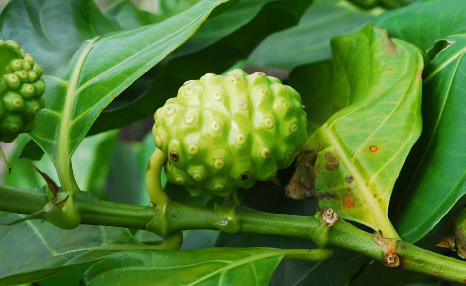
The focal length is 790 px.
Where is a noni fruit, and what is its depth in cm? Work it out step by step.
Pixel: (229, 131)
Edge pixels: (160, 149), (305, 112)
Span in the image = √((305 - 160)² + (149 - 112)²) = 150 px
Physical span ≈ 6.4 cm
Distance = focal length × physical span / span in the image = 790 × 6.4 / 150 = 33.7 cm
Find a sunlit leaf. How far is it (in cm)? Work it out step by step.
Pixel: (365, 125)
Edge pixels: (347, 217), (381, 29)
Span in the image = √((381 - 347)² + (217 - 29)²) = 191 px
Physical span ≈ 9.2 cm
Distance = focal length × physical span / span in the image = 790 × 9.2 / 191 = 38.1 cm
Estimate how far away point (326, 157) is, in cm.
38.0
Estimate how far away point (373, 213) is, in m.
0.363
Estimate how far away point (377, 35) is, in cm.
43.0
